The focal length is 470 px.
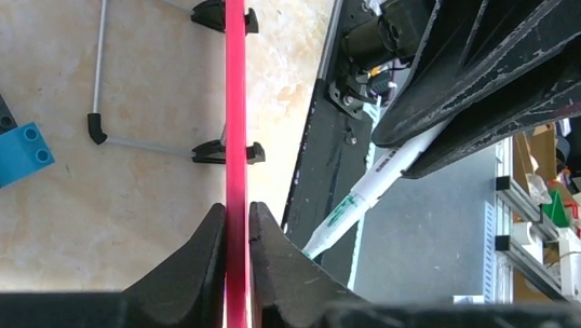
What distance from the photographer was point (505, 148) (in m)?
1.021

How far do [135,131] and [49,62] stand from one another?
89 mm

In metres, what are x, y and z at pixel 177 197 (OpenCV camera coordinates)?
(-0.103, 0.031, 0.416)

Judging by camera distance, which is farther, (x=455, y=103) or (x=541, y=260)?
(x=541, y=260)

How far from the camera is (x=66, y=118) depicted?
35.1 cm

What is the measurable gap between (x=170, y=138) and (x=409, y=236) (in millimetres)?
406

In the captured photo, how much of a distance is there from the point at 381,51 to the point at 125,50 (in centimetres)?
33.8

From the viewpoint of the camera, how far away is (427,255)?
0.712 m

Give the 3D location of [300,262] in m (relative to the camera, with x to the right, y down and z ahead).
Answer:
(0.002, 0.020, 0.096)

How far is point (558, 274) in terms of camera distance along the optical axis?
102.7 centimetres

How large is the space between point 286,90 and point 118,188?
0.252 meters

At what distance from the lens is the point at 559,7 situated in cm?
13.9

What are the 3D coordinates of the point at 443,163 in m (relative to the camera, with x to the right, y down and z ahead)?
(0.054, 0.000, 0.175)

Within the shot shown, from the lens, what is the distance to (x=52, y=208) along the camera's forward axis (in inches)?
13.02

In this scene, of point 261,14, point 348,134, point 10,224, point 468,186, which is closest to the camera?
point 10,224

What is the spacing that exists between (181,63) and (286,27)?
180 millimetres

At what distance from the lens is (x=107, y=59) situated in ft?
1.266

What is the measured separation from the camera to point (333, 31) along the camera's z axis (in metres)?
0.644

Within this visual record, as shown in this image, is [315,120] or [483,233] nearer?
[315,120]

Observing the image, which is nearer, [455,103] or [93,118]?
[455,103]

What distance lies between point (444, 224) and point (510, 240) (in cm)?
20.3

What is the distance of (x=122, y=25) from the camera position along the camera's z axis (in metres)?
0.403

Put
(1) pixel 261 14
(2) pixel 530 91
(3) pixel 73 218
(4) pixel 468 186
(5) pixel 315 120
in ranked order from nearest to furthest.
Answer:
(2) pixel 530 91, (3) pixel 73 218, (1) pixel 261 14, (5) pixel 315 120, (4) pixel 468 186
